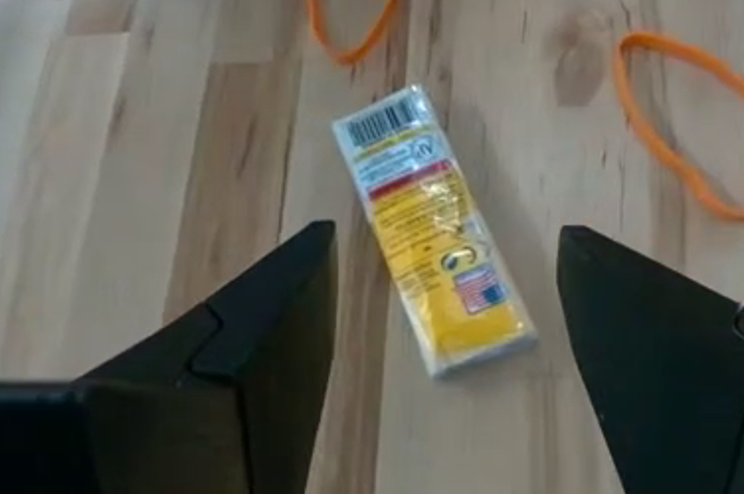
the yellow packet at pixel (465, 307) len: 95 mm.
